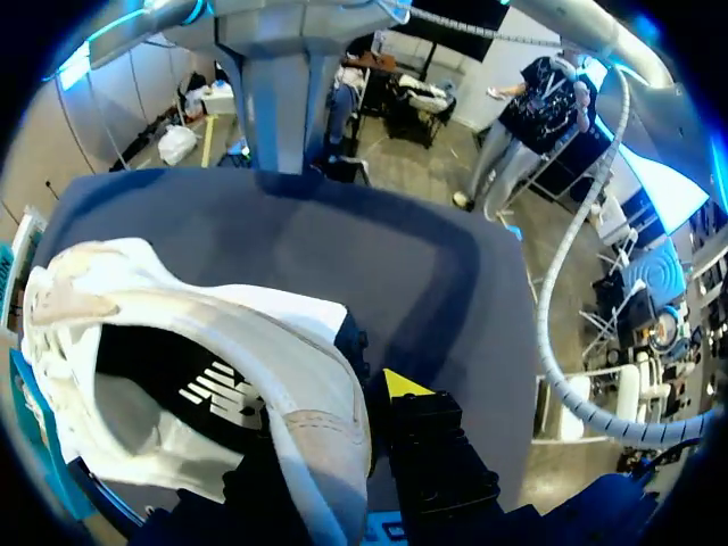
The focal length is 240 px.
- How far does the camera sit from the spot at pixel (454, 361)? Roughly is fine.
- The spot at pixel (454, 361) lies at roughly 39 centimetres from the camera.
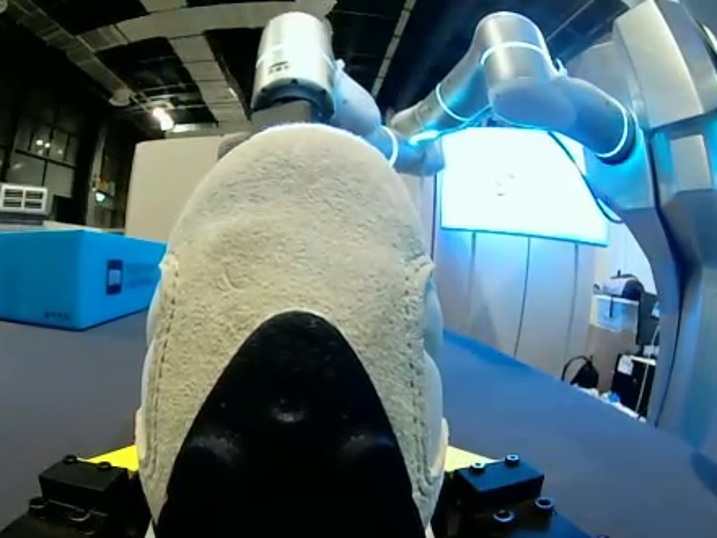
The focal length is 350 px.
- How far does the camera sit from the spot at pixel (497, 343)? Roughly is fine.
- The spot at pixel (497, 343) lies at roughly 235 centimetres from the camera.
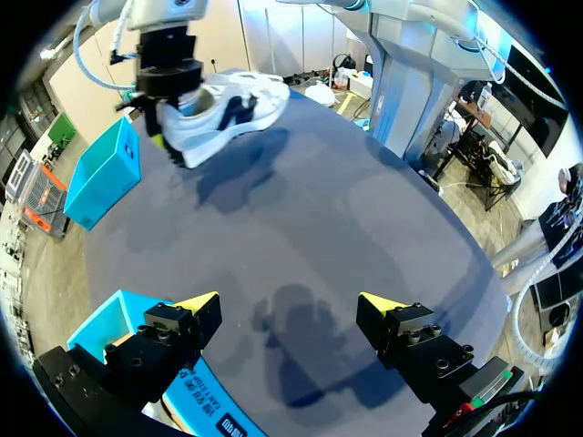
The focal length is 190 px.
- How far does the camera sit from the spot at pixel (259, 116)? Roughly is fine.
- The spot at pixel (259, 116) lies at roughly 33 centimetres from the camera.
